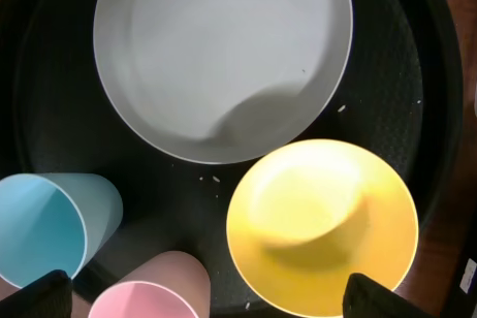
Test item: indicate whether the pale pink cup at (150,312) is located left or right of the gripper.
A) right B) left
B
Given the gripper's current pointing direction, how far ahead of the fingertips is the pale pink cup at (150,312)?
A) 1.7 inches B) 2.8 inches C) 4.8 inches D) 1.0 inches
C
